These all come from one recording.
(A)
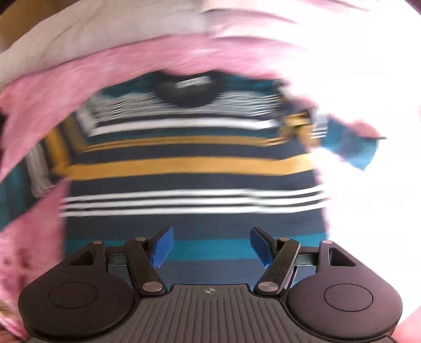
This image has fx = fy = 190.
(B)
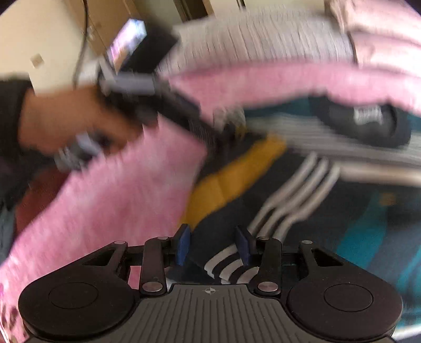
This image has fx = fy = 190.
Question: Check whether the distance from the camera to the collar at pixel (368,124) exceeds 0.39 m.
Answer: No

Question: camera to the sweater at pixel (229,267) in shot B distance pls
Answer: Approximately 0.131 m

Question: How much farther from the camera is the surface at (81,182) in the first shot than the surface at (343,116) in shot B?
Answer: 0.064 m

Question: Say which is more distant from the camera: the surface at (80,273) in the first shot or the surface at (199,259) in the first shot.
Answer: The surface at (199,259) in the first shot

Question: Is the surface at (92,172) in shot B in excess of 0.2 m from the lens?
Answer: Yes

